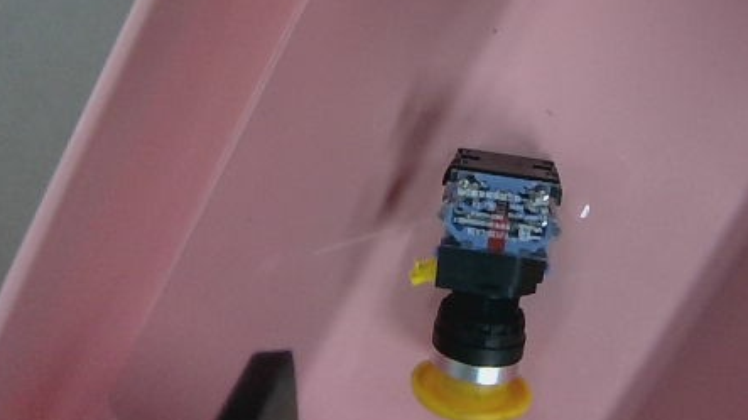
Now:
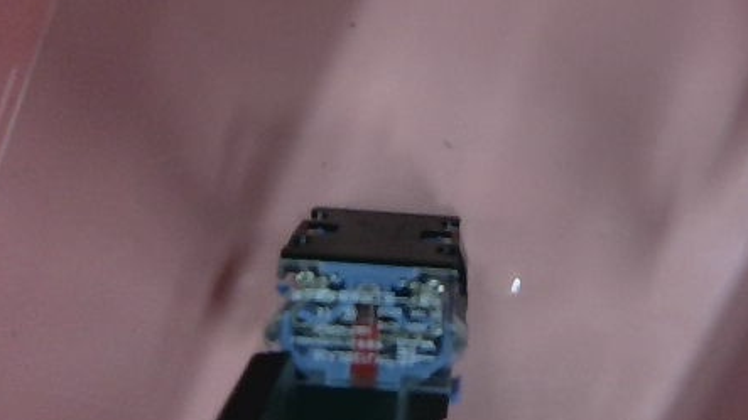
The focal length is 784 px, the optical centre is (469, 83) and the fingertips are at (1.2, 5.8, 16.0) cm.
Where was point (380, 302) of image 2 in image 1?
[510, 201]
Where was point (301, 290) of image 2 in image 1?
[462, 190]
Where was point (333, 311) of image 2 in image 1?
[481, 204]
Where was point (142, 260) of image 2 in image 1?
[343, 173]
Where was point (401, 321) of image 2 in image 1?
[522, 213]
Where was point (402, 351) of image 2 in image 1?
[522, 232]
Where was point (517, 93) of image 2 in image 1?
[597, 84]
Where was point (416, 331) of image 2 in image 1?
[531, 220]
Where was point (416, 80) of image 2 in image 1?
[533, 70]
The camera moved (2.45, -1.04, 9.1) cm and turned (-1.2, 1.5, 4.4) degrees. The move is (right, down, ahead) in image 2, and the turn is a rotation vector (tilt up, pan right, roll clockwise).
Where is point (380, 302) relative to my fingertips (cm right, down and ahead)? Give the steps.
Same point in image 1: (510, 201)
Lens distortion: small
With the camera's turn undone = (510, 201) rotated by (1.2, -1.5, -4.4) degrees = (498, 181)
Shift in y = 181 - 302 = -121 px
Pixels from centre = 181 - 83 = 98 px
Depth = (focal length × move down - pixels from centre × move ahead) / shift = (784 × (-1.04) - 98 × 9.1) / (-121) = (-815.36 - 891.8) / (-121) = -1707.16 / (-121) = 14.1 cm
Right of the camera = (x - centre x) × depth / focal length = (380 - 469) × 14.1 / 784 = -1.6 cm
Down from the camera = (y - centre y) × depth / focal length = (302 - 83) × 14.1 / 784 = 3.9 cm
Offset = (right, down, depth) - fingertips = (-1.6, 3.9, 14.1) - (1.2, 5.8, 16.0) = (-2.8, -1.9, -1.9) cm
Would the fingertips close on that exact spot? no
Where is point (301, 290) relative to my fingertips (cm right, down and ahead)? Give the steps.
Same point in image 1: (462, 190)
Lens distortion: small
With the camera's turn undone = (462, 190) rotated by (1.2, -1.5, -4.4) degrees = (449, 174)
Shift in x = 449 - 301 = 148 px
Pixels from centre = 449 - 469 = -20 px
Depth = (focal length × move right - pixels from centre × move ahead) / shift = (784 × 2.45 - (-20) × 9.1) / 148 = (1920.8 - (-182)) / 148 = 2102.8 / 148 = 14.2 cm
Right of the camera = (x - centre x) × depth / focal length = (301 - 469) × 14.2 / 784 = -3.0 cm
Down from the camera = (y - centre y) × depth / focal length = (290 - 83) × 14.2 / 784 = 3.7 cm
Offset = (right, down, depth) - fingertips = (-3.0, 3.7, 14.2) - (1.2, 5.8, 16.0) = (-4.2, -2.1, -1.8) cm
Would the fingertips close on that exact spot? no
